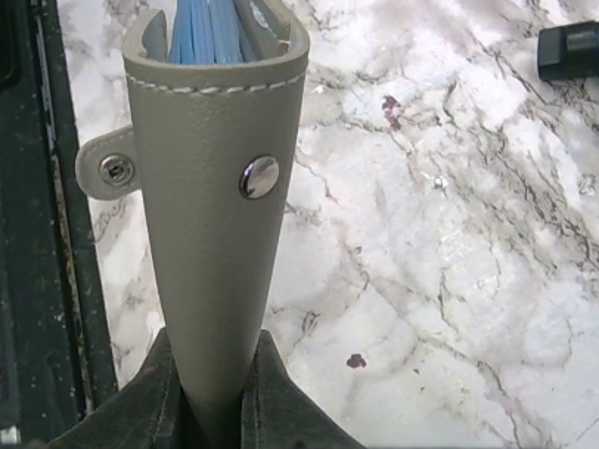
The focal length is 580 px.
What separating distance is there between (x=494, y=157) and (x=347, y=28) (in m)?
0.13

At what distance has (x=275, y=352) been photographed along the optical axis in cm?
12.3

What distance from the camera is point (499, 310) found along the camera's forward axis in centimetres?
28.4

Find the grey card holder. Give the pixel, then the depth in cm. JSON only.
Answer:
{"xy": [214, 191], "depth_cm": 7.9}

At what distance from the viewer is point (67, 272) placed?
385 millimetres

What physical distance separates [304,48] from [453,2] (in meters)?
0.32

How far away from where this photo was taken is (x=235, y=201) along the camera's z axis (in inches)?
3.16

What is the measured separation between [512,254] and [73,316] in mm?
269

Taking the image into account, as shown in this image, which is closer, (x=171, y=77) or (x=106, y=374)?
(x=171, y=77)

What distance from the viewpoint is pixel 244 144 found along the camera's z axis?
7.6cm

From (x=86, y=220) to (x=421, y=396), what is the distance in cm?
25.1

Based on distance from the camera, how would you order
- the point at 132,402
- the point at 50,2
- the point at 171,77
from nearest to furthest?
1. the point at 171,77
2. the point at 132,402
3. the point at 50,2

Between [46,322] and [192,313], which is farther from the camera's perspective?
[46,322]

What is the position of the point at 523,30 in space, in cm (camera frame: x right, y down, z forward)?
(12.3, -10.7, 34.1)

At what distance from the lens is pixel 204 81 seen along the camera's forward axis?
0.234 ft

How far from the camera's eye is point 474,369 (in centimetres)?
27.7

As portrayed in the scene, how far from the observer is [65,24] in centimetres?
48.1

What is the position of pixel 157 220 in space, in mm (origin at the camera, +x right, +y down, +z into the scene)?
(-21, -1, 86)
